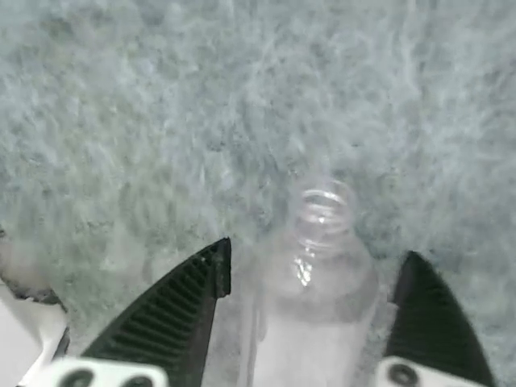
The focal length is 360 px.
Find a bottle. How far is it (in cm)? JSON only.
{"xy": [310, 297], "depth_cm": 13.7}
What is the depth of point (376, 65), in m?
0.106
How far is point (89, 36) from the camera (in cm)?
11.8
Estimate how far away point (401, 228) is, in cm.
12.9
